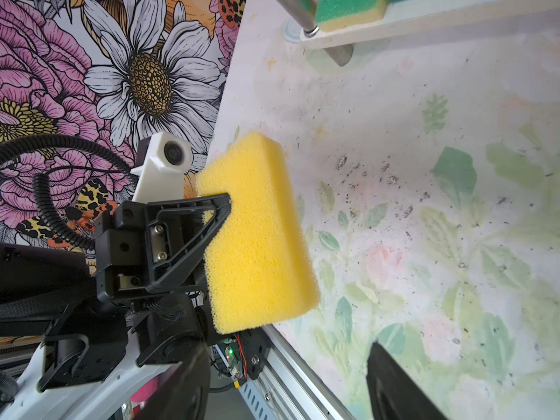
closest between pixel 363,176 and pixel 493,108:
pixel 493,108
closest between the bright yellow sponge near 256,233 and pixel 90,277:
the bright yellow sponge near 256,233
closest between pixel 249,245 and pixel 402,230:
pixel 249,245
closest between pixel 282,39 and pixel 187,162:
pixel 187,162
